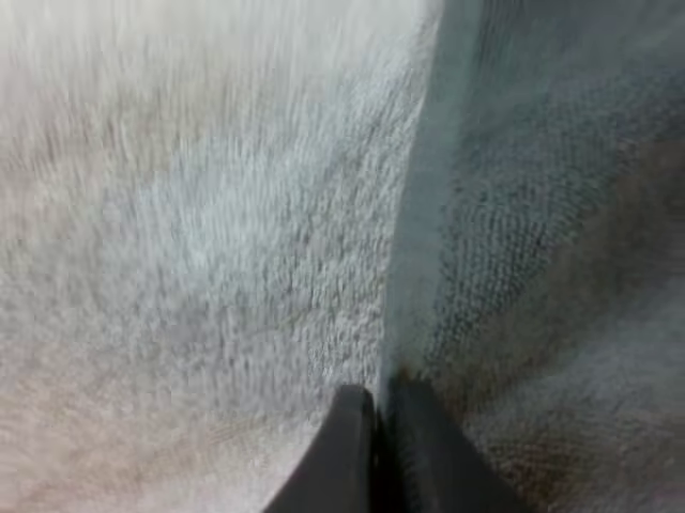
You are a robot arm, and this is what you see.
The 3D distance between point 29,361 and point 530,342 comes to 6.1 inches.
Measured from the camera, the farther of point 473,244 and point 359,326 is point 359,326.
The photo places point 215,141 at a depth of 8.4 inches.
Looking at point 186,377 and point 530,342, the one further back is point 186,377.
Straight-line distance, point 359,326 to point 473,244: 3.3 inches.
